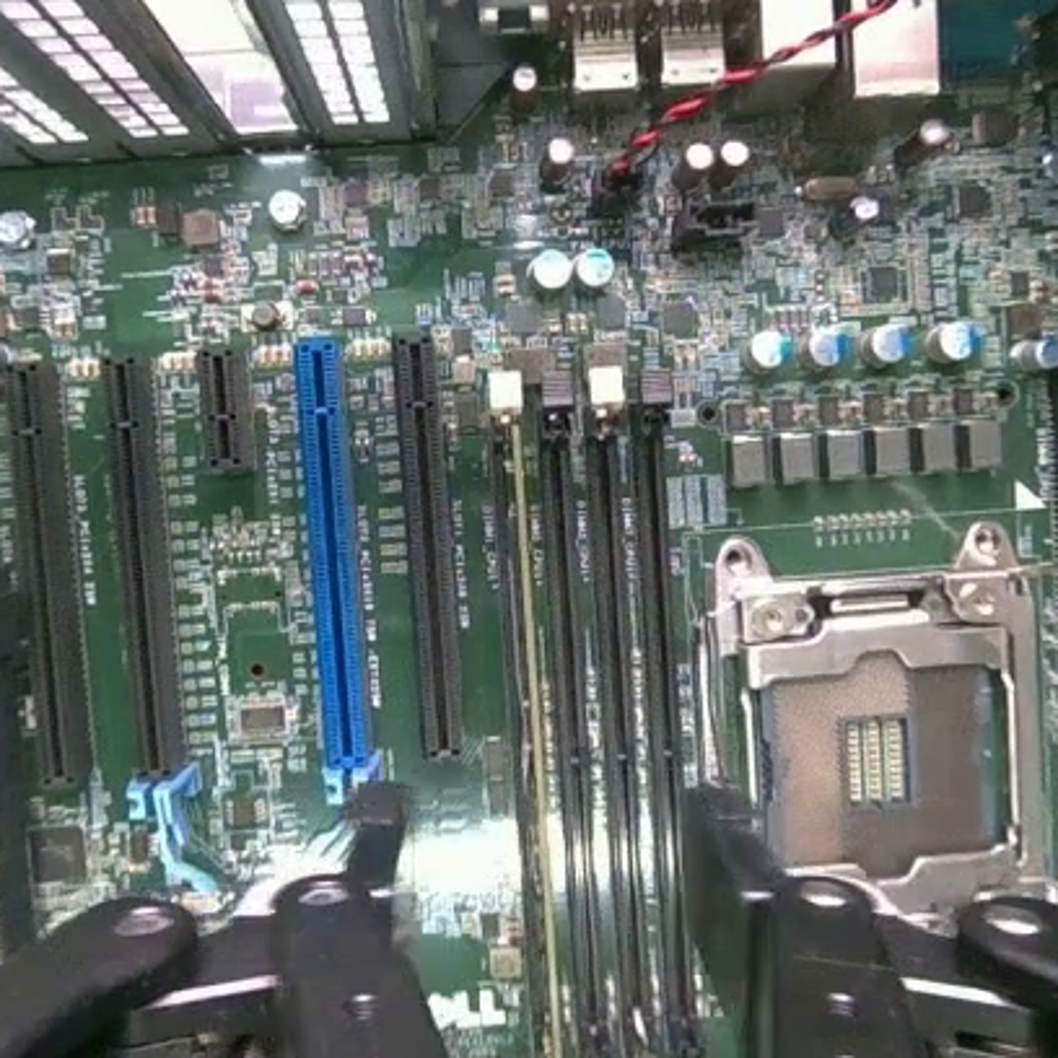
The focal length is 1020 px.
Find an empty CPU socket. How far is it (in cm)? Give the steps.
Location: (880, 750)
Edges: (755, 729), (1037, 713)
Size in pixels = √((1037 − 755)² + (729 − 713)²) = 282 px
Physical size ≈ 6.4 cm
Depth = focal length × physical size / size in pixels = 1020 × 6.4 / 282 = 23.1 cm
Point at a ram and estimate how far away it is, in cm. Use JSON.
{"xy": [527, 711], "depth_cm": 22.4}
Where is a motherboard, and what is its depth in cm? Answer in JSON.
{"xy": [193, 374], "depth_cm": 22.1}
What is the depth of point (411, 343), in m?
0.216
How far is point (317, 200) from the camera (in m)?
0.221
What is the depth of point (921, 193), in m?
0.224
